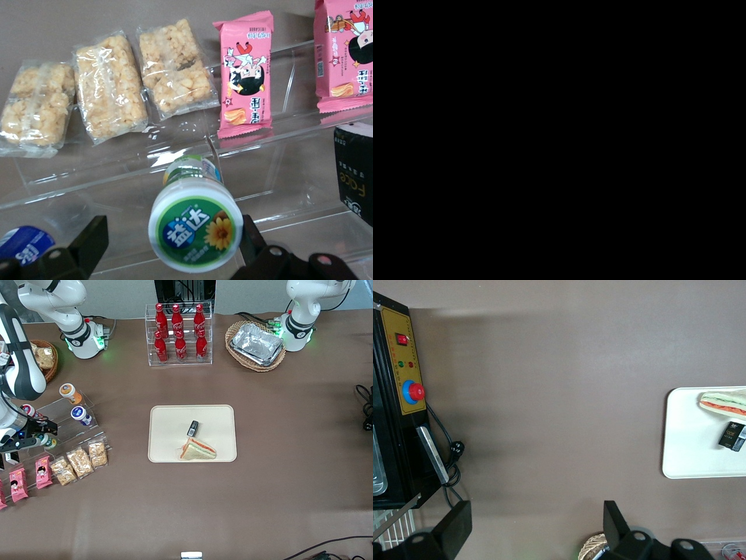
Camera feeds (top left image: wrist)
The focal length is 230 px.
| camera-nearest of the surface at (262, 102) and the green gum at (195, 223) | The green gum at (195, 223) |
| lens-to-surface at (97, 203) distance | 30.1 cm |
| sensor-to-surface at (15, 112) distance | 23.5 cm |
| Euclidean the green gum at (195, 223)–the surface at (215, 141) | 15.8 cm |
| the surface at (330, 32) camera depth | 20.9 cm |
